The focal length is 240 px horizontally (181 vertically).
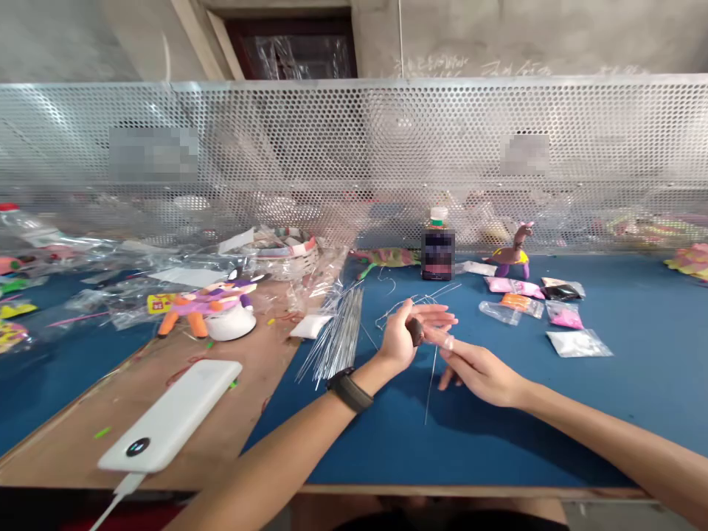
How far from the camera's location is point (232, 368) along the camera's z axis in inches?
16.75

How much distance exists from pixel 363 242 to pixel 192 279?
41.7 centimetres

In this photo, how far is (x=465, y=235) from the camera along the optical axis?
707 millimetres

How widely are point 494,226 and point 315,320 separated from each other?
0.650 m

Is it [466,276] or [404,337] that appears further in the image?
[466,276]

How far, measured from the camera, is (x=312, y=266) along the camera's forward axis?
681 millimetres

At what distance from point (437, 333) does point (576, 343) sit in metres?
0.265

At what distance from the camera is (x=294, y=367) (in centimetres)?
42.2

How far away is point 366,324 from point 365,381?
16.9 cm

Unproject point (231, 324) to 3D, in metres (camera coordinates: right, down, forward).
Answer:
(-0.206, 0.139, 0.487)

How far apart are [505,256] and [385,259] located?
0.298m

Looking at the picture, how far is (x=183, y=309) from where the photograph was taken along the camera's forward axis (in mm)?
461

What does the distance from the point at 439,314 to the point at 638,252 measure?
75.7 cm

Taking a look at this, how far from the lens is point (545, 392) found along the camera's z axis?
0.247m

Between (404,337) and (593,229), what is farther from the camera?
(593,229)

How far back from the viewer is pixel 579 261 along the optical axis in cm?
55.8

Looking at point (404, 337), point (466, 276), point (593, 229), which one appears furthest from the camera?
point (593, 229)

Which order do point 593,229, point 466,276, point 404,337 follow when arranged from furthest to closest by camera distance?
point 593,229, point 466,276, point 404,337

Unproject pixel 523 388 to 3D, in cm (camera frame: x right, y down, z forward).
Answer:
(20.2, 19.8, 25.2)

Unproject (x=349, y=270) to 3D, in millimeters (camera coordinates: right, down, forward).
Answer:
(-6, 18, 664)

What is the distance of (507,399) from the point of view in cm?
25.4

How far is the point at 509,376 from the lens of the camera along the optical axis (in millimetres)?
266
